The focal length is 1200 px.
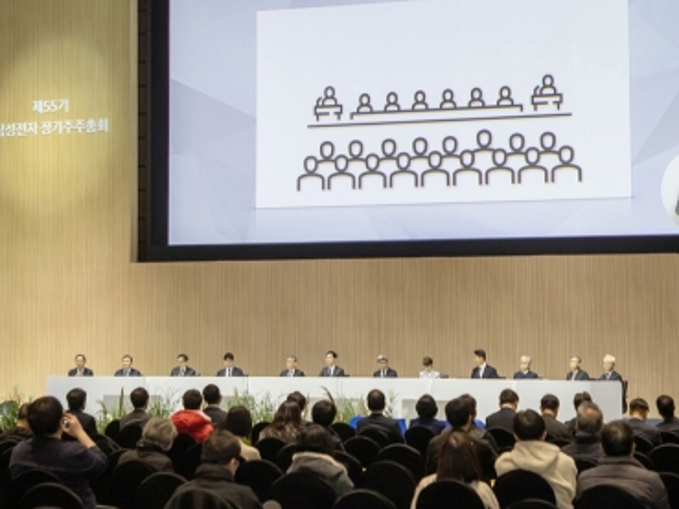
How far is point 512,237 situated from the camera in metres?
14.7

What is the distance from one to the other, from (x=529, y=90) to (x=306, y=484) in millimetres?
10336

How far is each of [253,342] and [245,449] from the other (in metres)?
9.62

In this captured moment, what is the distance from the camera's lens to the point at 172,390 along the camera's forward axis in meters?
13.7

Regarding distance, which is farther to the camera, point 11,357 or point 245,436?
point 11,357

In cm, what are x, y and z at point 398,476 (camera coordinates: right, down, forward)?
(28, 105, 564)

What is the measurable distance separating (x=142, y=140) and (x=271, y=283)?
2.82 meters

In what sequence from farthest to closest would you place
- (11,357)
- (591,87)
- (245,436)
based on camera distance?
(11,357) → (591,87) → (245,436)

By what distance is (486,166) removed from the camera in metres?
14.8

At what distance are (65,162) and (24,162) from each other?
2.17 feet

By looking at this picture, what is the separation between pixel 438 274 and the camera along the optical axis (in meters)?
15.1

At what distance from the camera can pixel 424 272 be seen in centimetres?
1515

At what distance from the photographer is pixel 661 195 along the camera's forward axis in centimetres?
1402

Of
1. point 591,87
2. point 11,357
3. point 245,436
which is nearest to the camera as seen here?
point 245,436

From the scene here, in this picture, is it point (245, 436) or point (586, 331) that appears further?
point (586, 331)

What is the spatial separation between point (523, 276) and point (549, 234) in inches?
24.3

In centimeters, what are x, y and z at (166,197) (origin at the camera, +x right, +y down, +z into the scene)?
(-236, -78, 1642)

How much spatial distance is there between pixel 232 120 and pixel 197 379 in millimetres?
3993

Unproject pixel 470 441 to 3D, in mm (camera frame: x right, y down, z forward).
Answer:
(538, 773, 4914)

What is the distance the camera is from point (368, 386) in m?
13.1

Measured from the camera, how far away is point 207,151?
53.0ft

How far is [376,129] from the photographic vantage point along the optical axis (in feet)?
50.3
